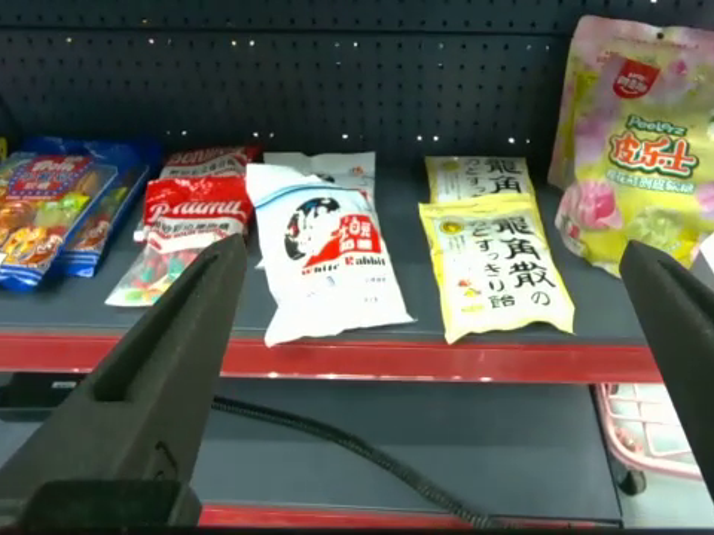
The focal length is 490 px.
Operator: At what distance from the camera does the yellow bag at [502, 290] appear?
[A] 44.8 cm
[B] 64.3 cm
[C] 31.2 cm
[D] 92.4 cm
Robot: A
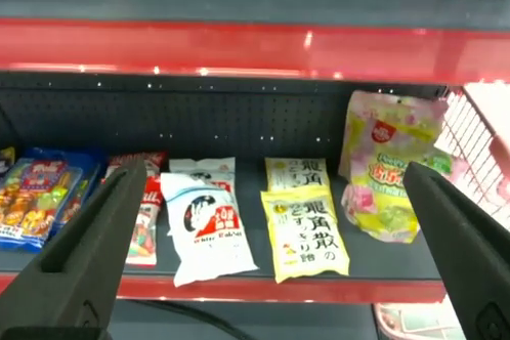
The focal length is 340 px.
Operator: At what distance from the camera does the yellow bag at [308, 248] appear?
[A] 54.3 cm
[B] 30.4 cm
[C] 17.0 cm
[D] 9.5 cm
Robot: A
